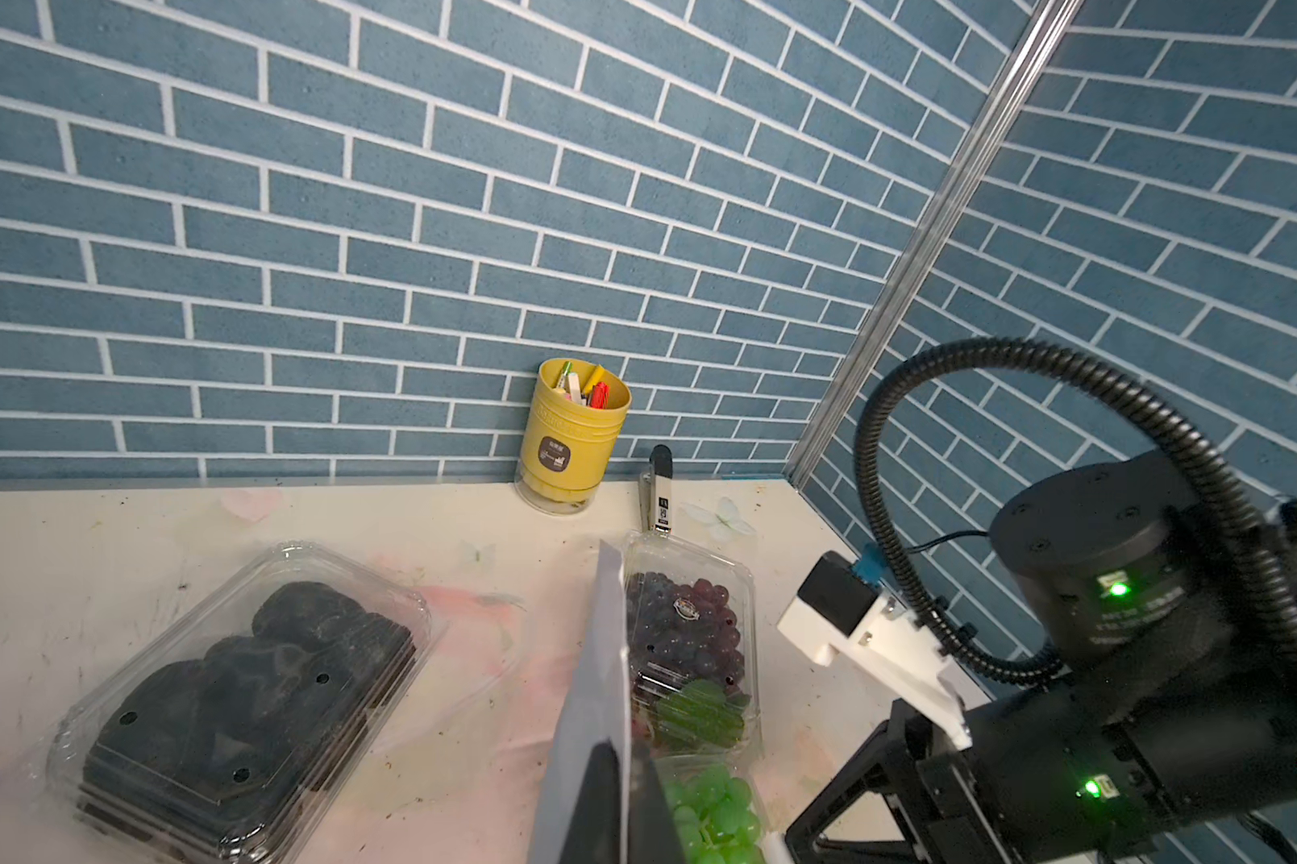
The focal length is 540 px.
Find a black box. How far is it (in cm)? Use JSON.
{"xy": [239, 700], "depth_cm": 33.4}
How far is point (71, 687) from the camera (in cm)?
37.6
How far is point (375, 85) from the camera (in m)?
0.46
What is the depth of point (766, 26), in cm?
57.1
